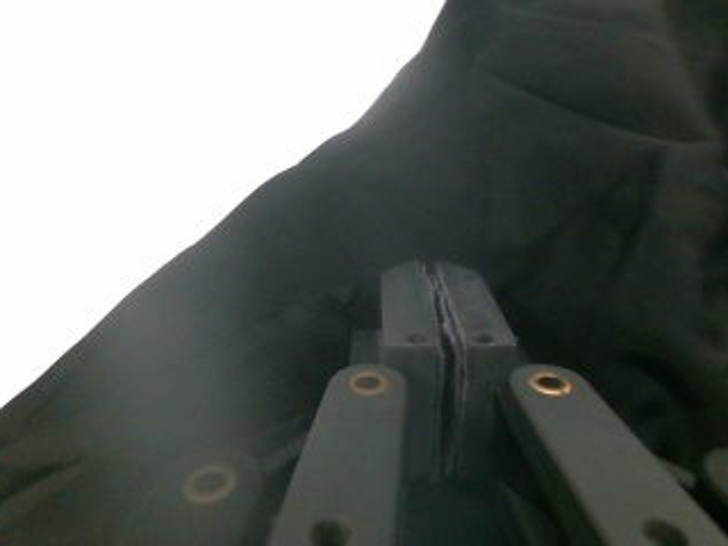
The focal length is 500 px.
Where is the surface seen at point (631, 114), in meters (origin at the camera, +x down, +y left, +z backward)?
(-0.045, -0.076, -0.136)

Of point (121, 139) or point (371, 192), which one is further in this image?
point (121, 139)

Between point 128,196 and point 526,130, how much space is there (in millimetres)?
127

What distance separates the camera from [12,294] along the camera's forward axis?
150mm

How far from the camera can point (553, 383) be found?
0.070 metres

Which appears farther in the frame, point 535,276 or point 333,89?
point 333,89

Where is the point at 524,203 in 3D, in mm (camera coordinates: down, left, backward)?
(-19, -43, -131)

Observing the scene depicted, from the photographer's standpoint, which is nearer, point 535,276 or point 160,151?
point 535,276

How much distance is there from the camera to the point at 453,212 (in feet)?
0.434

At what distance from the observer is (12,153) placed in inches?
7.09

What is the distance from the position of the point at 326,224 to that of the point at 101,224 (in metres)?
0.077

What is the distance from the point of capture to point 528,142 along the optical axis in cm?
13.4

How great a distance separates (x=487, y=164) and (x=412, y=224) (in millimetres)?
27

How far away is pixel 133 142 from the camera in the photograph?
0.177 metres

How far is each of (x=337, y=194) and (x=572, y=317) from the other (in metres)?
0.070

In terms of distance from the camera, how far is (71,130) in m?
0.183

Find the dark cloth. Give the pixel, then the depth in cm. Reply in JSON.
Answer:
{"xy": [606, 205], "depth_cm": 12.8}

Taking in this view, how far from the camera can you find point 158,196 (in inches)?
6.45
